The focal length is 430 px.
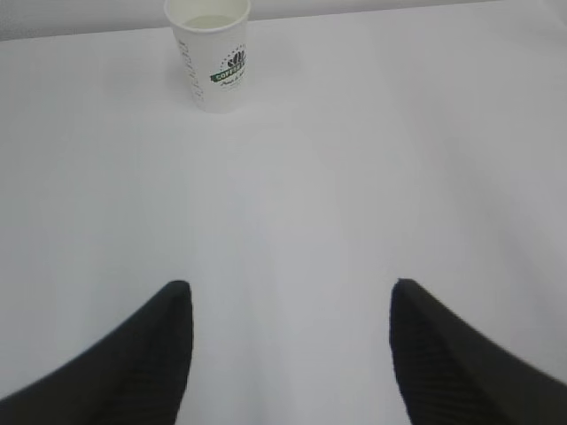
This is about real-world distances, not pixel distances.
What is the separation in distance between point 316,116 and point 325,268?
7.94 inches

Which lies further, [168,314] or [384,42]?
[384,42]

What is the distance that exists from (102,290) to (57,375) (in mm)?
327

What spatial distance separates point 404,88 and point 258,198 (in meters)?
0.25

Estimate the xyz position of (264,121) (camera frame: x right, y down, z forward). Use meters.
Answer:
(-0.022, -0.089, 0.507)

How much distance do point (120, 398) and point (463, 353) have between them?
61mm

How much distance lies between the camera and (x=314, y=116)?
51.3 centimetres

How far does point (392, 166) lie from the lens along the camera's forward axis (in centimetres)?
46.7

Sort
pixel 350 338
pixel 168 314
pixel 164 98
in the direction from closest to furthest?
pixel 168 314, pixel 350 338, pixel 164 98

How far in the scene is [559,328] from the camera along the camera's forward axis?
35.9 cm

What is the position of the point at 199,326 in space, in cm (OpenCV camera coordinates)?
(-6.8, 10.4, 35.5)

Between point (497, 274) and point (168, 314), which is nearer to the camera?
point (168, 314)

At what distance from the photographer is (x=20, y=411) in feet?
0.21

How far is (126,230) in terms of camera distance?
0.41 metres

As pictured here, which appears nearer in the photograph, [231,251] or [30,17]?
[231,251]

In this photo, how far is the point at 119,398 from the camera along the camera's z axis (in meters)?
0.07

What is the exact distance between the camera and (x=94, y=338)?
1.146 feet

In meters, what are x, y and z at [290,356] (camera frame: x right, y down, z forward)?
(0.005, 0.124, 0.342)

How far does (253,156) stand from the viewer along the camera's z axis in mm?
473

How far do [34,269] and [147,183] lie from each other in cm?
12.6

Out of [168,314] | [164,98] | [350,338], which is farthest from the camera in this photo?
[164,98]

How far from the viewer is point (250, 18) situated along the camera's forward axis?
65.7 centimetres

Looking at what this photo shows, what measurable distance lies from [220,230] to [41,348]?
0.559ft
